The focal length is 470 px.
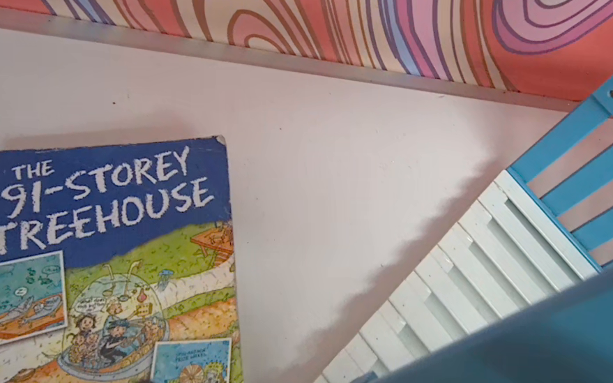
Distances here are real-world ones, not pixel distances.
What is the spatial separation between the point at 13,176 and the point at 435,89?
1.211ft

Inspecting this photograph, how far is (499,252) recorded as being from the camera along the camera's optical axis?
369 mm

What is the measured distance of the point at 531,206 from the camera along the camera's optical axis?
0.388 m

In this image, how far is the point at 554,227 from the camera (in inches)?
15.07

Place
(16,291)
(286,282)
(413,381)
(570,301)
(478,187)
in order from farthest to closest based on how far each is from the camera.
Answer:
(478,187)
(286,282)
(16,291)
(413,381)
(570,301)

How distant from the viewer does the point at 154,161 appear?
30.2 cm

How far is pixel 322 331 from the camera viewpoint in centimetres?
31.6

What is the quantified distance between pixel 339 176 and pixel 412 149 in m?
0.080

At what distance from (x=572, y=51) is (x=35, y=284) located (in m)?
0.517

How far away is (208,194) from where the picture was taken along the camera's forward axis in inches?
11.76

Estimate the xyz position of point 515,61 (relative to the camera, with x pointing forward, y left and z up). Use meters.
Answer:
(0.480, -0.232, 0.135)

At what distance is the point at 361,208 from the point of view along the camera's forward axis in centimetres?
37.1

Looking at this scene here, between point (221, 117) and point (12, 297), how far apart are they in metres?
0.170

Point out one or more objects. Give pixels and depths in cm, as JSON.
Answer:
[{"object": "book", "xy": [93, 311], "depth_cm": 26.5}]

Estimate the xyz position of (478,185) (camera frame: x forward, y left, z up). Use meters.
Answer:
(0.417, -0.160, 0.005)

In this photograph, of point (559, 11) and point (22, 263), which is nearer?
point (22, 263)

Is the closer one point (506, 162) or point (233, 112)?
point (233, 112)

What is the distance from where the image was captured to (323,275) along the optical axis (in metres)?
0.335
